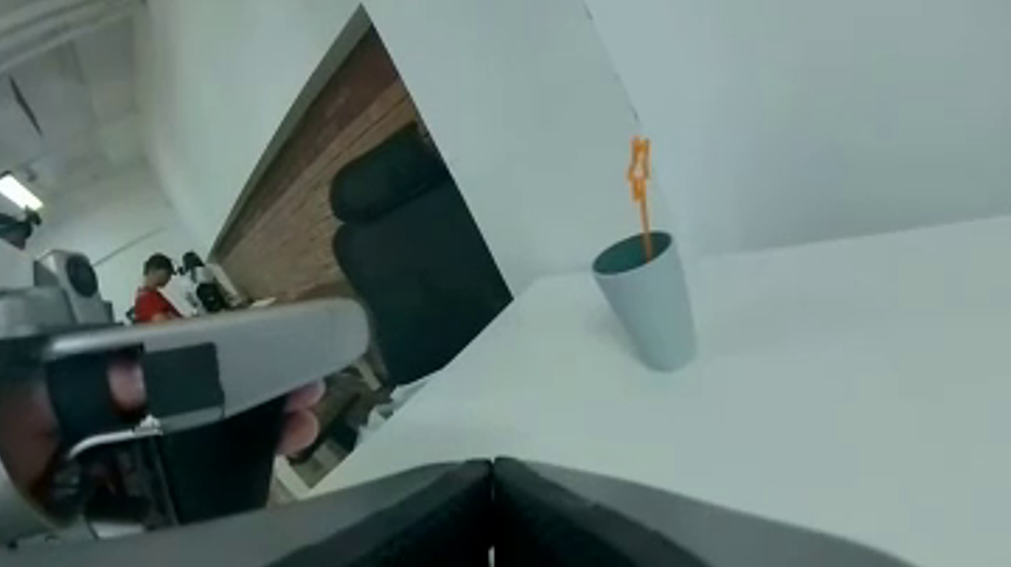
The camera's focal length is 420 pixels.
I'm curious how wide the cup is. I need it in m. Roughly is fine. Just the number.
0.06

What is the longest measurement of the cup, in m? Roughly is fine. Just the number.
0.13

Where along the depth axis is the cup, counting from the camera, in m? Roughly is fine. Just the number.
0.35

